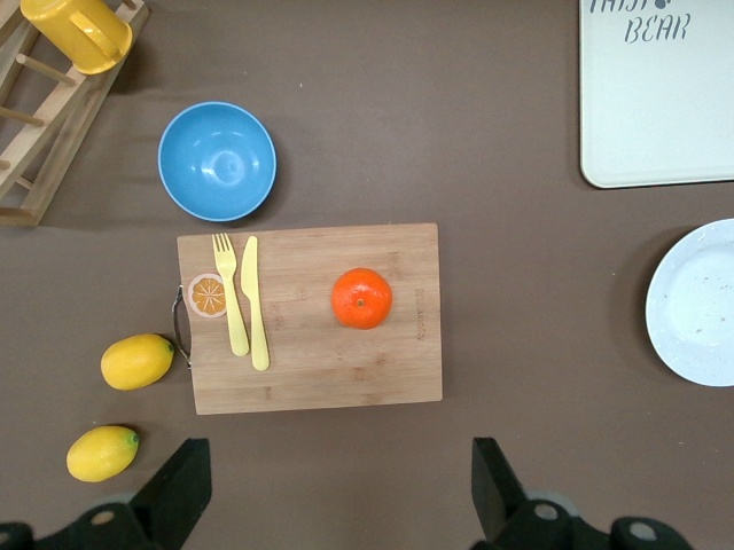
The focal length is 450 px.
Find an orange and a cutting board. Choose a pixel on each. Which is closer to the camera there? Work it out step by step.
Orange: at (360, 292), depth: about 51.5 cm
Cutting board: at (327, 366), depth: about 58.4 cm
Depths: 51.5 < 58.4
Answer: orange
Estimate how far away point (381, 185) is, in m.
0.570
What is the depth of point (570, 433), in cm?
62.0
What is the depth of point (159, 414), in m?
0.598
